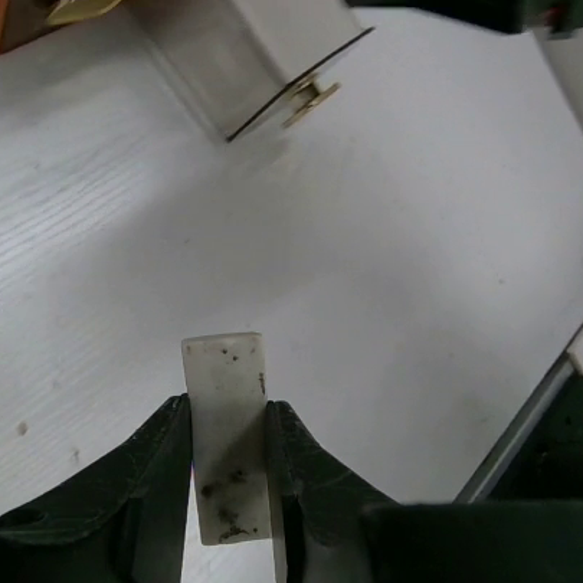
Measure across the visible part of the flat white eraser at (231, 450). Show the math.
Real span ≈ 5.4 cm
Opposite edges: (221, 334), (240, 542)
Span in the image = √((240 - 221)² + (542 - 334)²) = 209 px
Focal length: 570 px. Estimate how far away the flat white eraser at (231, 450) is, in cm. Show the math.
Distance = focal length × real span / span in the image = 570 × 5.4 / 209 = 14.7 cm
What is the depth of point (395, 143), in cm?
40.4
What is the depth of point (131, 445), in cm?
10.9
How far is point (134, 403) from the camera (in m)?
0.279
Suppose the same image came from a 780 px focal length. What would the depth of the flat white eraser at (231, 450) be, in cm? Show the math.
Distance = focal length × real span / span in the image = 780 × 5.4 / 209 = 20.2 cm
